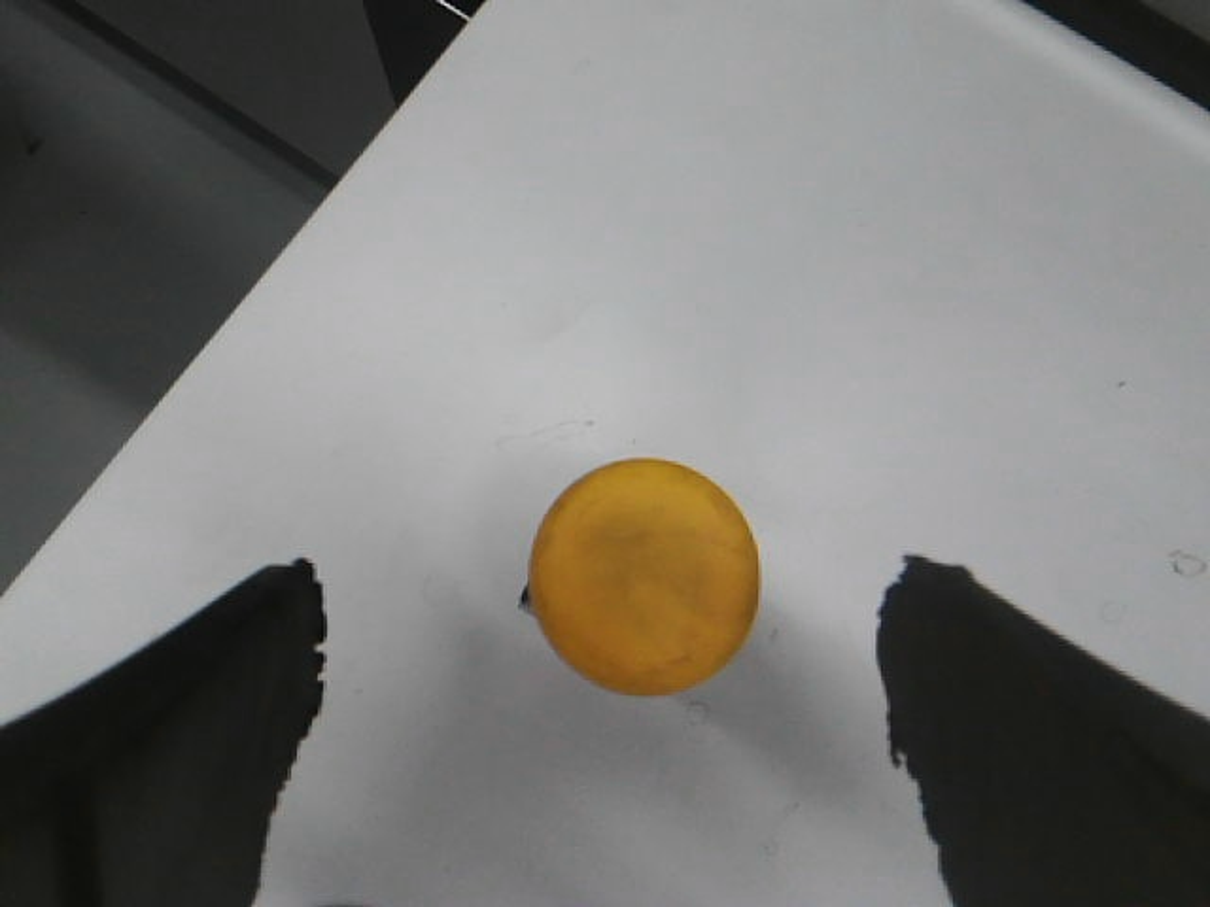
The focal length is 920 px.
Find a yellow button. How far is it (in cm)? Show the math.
Pixel: (645, 565)
Edge pixels: (643, 460), (643, 694)
Apparent size = 694 - 460 = 234 px
Real size ≈ 3.8 cm
Distance from the camera = focal length × real size / apparent size = 920 × 3.8 / 234 = 14.9 cm
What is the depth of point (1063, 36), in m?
0.266
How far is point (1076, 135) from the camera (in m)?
0.259
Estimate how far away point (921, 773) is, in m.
0.114
